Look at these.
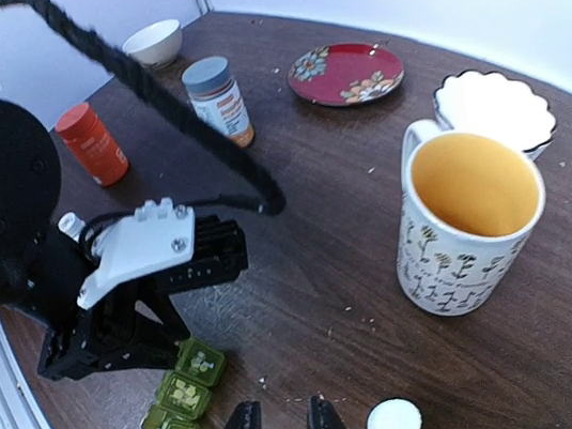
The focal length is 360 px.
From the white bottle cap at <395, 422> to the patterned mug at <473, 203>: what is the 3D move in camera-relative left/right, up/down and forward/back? right 0.076 m, up 0.129 m and forward 0.061 m
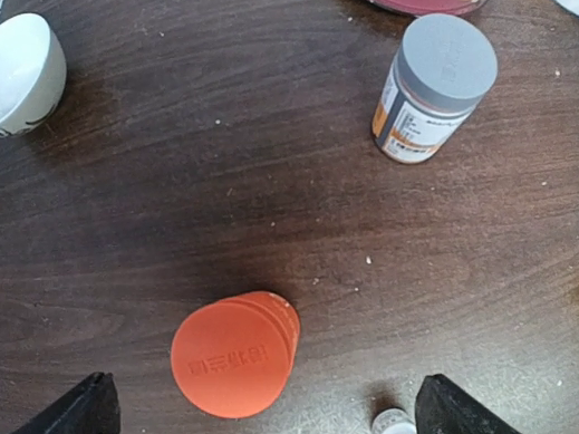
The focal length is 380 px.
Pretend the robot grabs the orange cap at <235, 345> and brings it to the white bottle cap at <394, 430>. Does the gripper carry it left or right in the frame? right
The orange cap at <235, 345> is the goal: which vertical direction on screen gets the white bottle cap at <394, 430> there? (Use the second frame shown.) up
